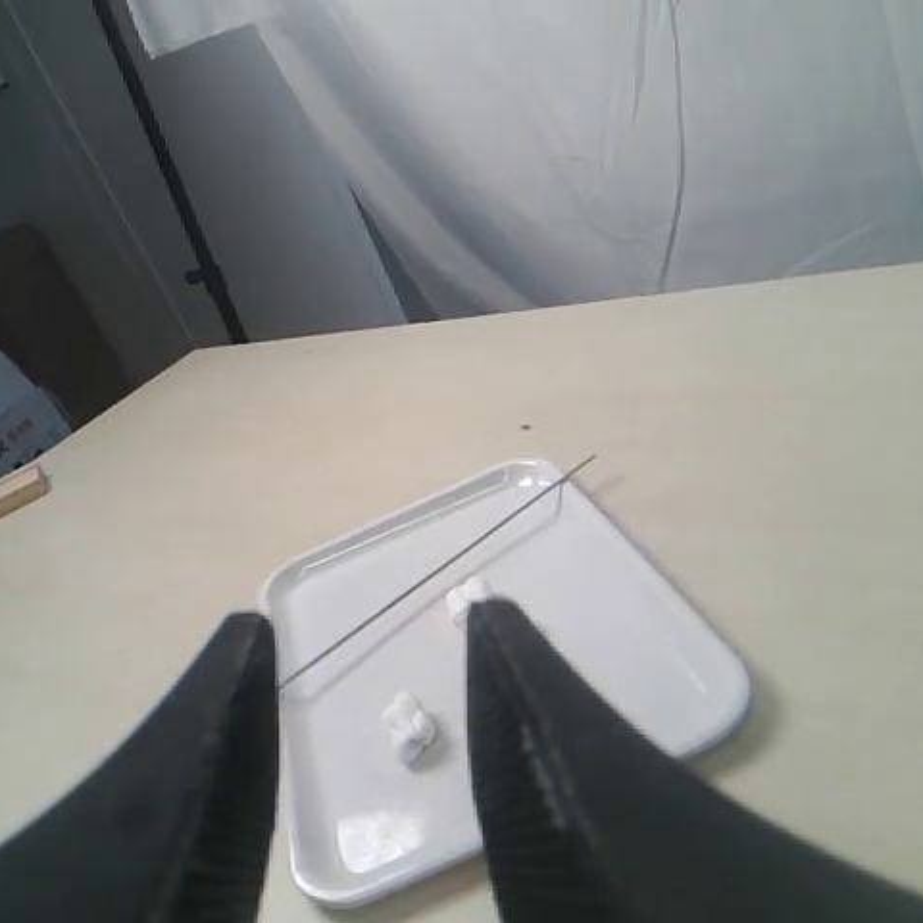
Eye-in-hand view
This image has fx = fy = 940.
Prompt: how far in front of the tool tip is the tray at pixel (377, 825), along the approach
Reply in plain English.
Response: The remaining forward travel before the fingers are even with the tray is 20cm.

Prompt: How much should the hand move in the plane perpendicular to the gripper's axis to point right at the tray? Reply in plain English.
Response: The planar move that aligns the end effector with the tray is 1cm to the right and 21cm down.

